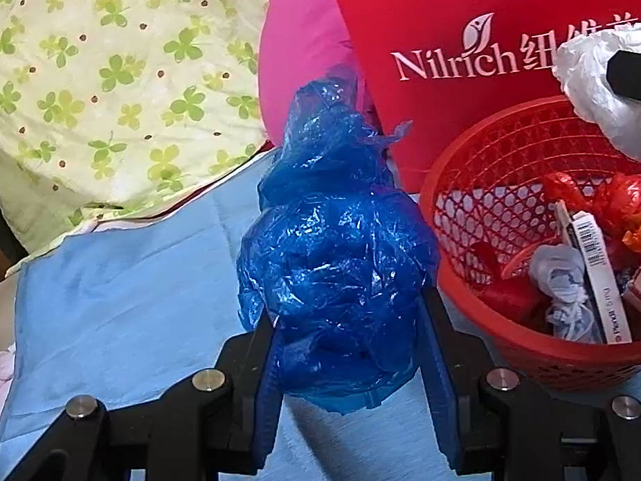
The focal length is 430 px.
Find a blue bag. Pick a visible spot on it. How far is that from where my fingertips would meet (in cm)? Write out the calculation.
Where the fingertips would meet: pixel (347, 301), depth ≈ 13.1 cm
Blue bag: pixel (336, 270), depth ≈ 10.4 cm
Ahead = object depth - fingertip depth = 10.4 - 13.1 = -2.7 cm
Right of the fingertips ≈ -0.3 cm
Down from the fingertips ≈ -1.5 cm
Total distance = √(ahead² + right² + down²) = √((-2.7)² + (-0.3)² + (-1.5)²) = 3.1 cm
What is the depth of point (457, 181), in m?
0.318
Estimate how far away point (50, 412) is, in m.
0.435
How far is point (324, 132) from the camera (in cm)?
13.0
